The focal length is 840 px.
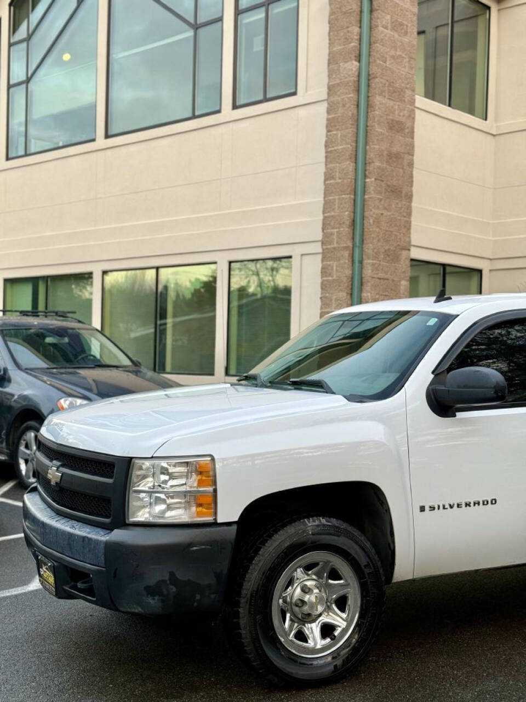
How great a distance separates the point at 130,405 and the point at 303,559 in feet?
4.23

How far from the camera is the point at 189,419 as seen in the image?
3.91 metres

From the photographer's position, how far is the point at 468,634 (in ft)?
15.1

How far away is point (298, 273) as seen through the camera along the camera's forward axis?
14.2 meters

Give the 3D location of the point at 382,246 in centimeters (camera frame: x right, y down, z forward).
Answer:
(191, -167, 1348)

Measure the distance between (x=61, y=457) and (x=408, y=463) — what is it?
1.72 m

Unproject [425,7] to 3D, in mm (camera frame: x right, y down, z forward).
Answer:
(2832, -5984, 14727)

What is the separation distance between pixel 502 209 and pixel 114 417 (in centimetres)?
1343

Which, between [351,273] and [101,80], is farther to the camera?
[101,80]

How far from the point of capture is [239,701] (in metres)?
3.71

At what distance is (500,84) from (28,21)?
11.1 meters

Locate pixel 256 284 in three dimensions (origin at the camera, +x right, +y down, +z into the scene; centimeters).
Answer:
(-12, -119, 1508)

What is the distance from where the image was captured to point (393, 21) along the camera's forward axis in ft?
44.6

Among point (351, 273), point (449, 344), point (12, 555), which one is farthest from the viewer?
point (351, 273)

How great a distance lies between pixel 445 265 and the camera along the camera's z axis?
15.6 m

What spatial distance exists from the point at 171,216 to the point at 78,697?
43.2ft

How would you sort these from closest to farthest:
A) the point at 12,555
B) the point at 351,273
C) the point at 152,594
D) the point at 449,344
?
1. the point at 152,594
2. the point at 449,344
3. the point at 12,555
4. the point at 351,273

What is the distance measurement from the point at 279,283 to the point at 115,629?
10.4m

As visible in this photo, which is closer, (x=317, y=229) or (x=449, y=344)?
(x=449, y=344)

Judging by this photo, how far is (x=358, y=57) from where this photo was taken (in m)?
13.3

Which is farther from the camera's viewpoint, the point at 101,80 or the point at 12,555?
the point at 101,80

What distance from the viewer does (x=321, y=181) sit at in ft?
45.4

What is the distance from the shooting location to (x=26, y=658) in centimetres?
421
